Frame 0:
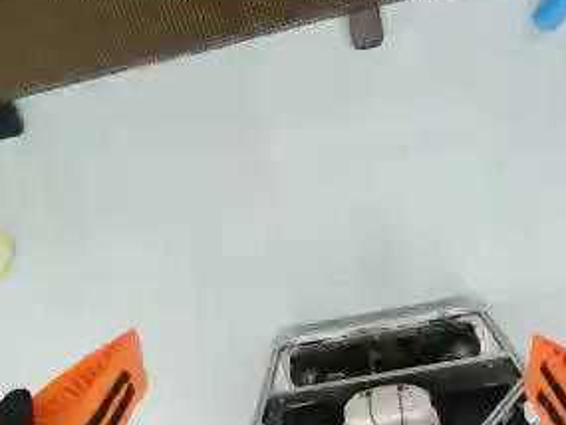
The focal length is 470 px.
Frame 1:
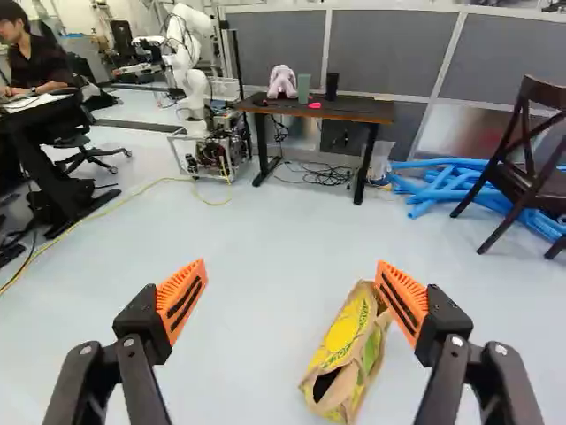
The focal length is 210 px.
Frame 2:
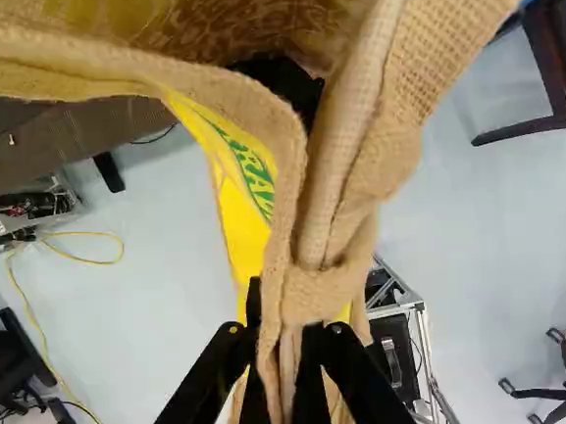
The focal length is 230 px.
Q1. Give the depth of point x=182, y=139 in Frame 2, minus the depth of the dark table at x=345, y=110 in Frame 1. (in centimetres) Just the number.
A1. -28.8

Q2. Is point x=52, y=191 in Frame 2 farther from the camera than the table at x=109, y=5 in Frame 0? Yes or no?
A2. Yes.

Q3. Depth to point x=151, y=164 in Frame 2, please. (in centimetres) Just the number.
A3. 113.8

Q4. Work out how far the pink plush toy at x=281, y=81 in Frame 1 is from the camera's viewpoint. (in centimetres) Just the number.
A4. 159.5

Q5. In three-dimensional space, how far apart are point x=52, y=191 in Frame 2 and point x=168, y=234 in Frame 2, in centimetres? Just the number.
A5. 50.8

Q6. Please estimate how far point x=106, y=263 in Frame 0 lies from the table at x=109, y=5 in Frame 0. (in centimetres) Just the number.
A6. 88.0

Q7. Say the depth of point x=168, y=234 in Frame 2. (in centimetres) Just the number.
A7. 118.9

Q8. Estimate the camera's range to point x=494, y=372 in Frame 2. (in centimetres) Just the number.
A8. 121.5

